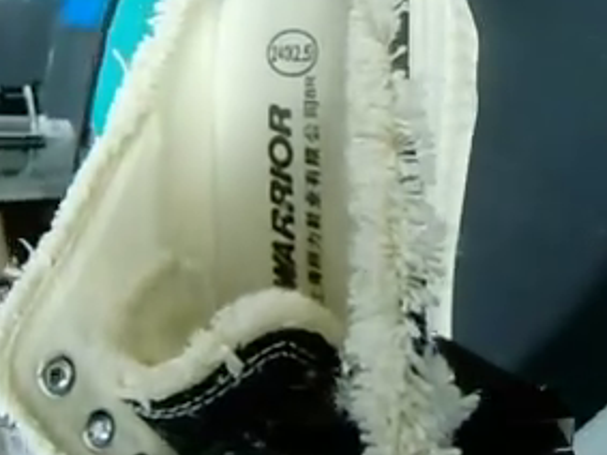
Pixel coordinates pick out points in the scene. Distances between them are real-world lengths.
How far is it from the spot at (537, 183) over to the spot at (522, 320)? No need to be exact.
13 cm
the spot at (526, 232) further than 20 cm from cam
Yes
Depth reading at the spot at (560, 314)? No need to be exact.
34 cm
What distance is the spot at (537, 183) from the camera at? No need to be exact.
34 cm
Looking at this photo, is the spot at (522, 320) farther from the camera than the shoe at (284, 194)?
Yes
